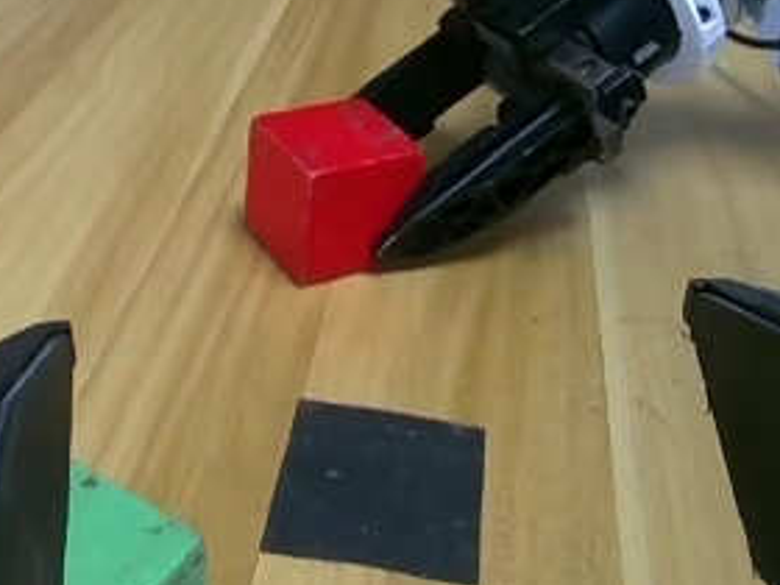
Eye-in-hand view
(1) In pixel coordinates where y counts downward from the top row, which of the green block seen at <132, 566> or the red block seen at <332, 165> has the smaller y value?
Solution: the red block
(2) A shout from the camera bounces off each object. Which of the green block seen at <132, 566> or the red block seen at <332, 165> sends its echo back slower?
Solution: the red block
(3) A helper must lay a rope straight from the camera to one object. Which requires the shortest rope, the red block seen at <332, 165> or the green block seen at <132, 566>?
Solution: the green block
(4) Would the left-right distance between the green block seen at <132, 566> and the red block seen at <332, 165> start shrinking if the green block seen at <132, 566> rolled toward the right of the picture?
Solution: yes
